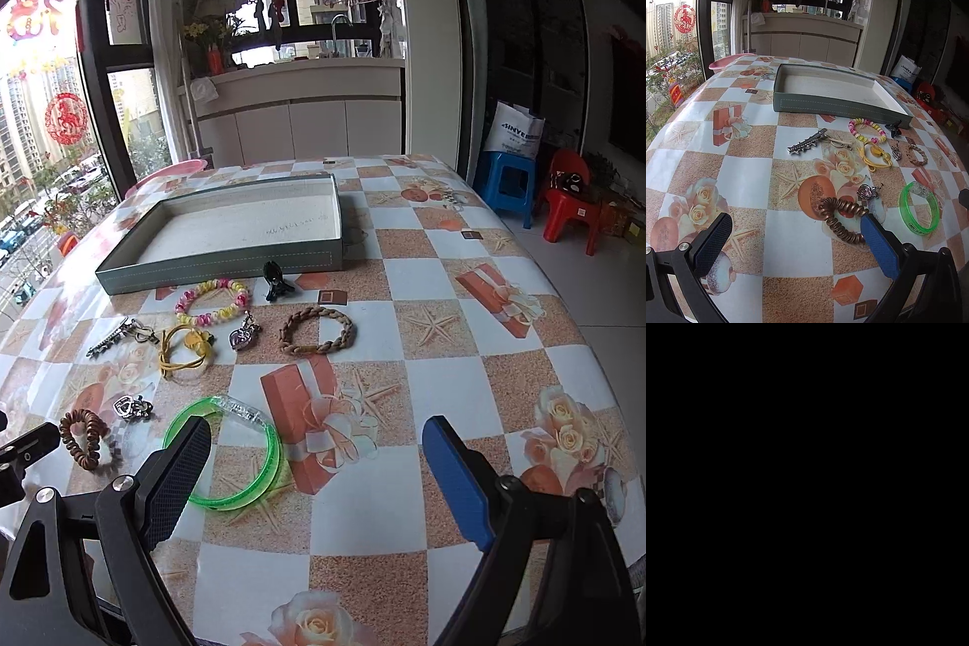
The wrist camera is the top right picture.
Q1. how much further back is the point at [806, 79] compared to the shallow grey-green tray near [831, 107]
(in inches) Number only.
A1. 4.7

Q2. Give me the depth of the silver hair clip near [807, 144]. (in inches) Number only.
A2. 8.0

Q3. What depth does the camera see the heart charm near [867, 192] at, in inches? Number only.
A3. 6.6

